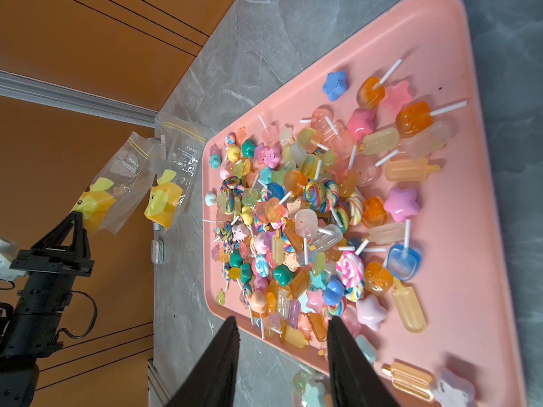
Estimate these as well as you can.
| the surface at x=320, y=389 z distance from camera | 0.203 metres. |
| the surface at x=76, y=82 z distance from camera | 0.628 metres. |
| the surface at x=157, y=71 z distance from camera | 0.600 metres. |
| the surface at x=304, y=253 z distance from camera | 0.208 metres. |
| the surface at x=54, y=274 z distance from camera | 0.371 metres. |
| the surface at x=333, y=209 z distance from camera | 0.189 metres. |
